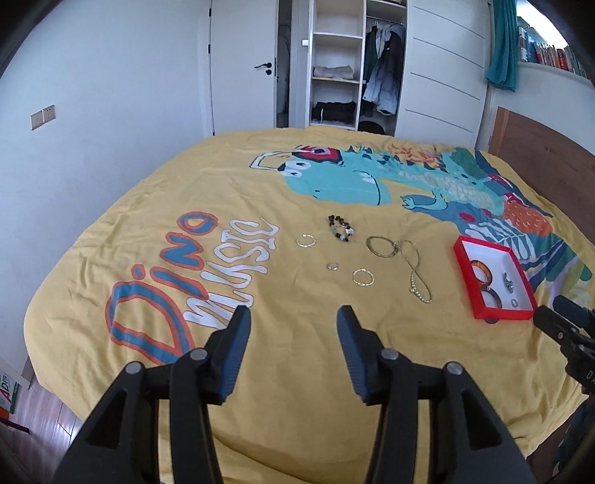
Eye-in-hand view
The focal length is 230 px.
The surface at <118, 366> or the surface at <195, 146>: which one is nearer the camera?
The surface at <118, 366> is in front.
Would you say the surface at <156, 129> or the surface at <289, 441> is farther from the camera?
Farther: the surface at <156, 129>
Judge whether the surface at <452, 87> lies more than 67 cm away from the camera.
yes
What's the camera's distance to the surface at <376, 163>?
It's about 80.5 cm away.
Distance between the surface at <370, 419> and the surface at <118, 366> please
Estimated: 35.4 cm.
